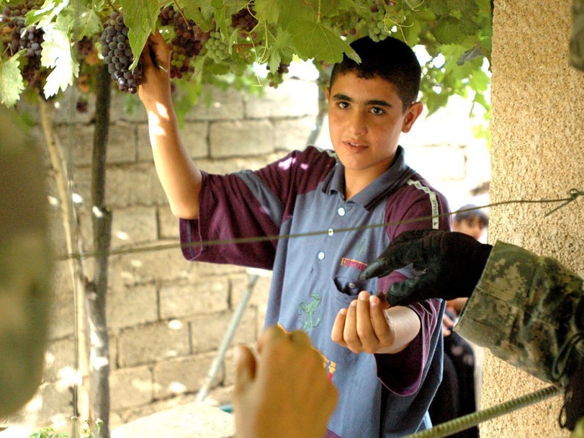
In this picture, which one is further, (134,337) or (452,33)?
(134,337)

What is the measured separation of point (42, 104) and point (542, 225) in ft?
5.30

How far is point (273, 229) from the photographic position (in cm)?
154

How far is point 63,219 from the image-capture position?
212cm

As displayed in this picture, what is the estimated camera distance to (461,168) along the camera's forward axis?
403 centimetres

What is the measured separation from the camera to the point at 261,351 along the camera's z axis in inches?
24.2

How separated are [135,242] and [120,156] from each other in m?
0.41

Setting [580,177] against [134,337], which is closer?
[580,177]

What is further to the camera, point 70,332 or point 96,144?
point 96,144

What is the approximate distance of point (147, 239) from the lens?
3314mm

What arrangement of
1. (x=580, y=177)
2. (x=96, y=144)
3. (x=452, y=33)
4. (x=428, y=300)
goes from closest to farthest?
1. (x=580, y=177)
2. (x=428, y=300)
3. (x=452, y=33)
4. (x=96, y=144)

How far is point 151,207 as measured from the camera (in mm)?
3329

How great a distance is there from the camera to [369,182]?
1460 millimetres

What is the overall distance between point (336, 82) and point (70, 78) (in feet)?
1.86

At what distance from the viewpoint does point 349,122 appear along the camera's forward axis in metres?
1.43

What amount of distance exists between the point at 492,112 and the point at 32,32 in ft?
2.81

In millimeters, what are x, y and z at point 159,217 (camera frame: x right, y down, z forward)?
(-646, -9, 3349)

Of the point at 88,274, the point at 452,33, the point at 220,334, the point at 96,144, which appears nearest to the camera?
the point at 452,33

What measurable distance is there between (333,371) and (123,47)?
727mm

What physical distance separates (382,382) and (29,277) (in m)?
0.95

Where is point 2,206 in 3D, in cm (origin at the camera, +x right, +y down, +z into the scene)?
(-17, -1, 39)

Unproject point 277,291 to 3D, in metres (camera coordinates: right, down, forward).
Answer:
(-0.03, 0.16, 1.50)

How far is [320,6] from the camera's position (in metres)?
1.05
